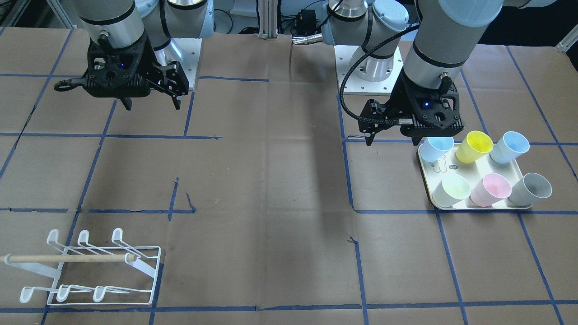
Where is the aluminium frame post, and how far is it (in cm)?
(268, 8), 109.0 cm
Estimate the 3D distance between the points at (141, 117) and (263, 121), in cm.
38.1
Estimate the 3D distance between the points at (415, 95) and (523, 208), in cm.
68.6
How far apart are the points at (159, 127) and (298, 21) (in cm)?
163.7
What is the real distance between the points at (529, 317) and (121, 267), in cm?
98.8
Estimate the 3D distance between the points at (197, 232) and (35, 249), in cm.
38.5
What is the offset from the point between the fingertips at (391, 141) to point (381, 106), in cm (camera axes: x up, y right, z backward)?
5.1, -4.4, 8.8
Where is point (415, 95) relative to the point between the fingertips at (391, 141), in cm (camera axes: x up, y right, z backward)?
5.2, -1.8, 16.5
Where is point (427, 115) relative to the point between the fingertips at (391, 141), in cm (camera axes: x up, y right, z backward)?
2.2, -0.8, 18.1
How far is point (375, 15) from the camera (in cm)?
93.4
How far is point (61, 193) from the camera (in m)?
0.85
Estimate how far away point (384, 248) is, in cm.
82.1
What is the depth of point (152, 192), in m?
0.86
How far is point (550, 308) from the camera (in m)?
0.76
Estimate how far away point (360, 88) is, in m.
1.08
